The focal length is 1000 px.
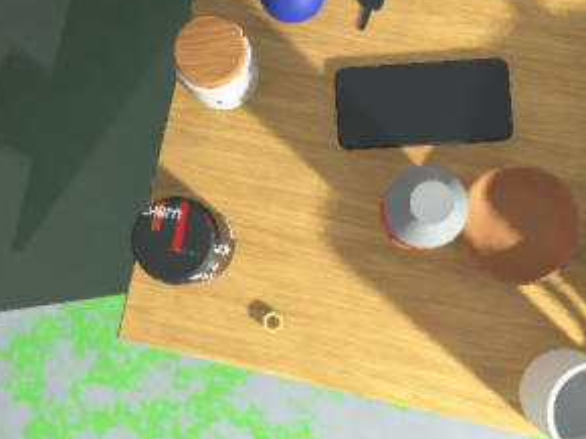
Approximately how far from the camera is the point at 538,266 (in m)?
0.823

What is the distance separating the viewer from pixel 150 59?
1315 mm

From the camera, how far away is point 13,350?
171.7cm

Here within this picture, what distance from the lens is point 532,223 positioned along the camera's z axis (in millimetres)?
831

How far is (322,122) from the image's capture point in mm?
846
